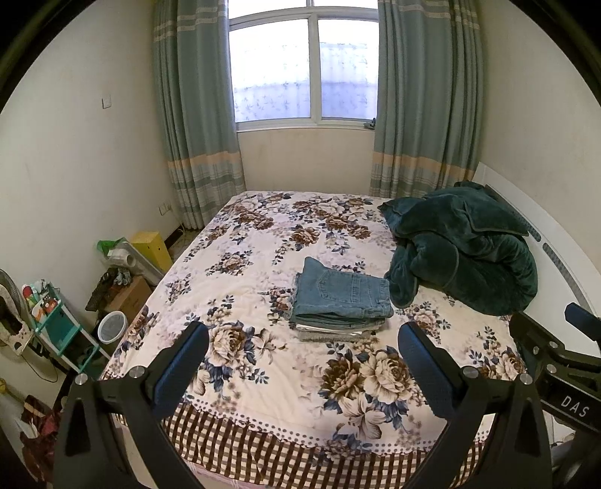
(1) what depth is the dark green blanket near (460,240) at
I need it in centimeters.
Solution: Estimated at 80.5cm.
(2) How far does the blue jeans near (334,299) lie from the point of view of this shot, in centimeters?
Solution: It's about 70.0cm away.
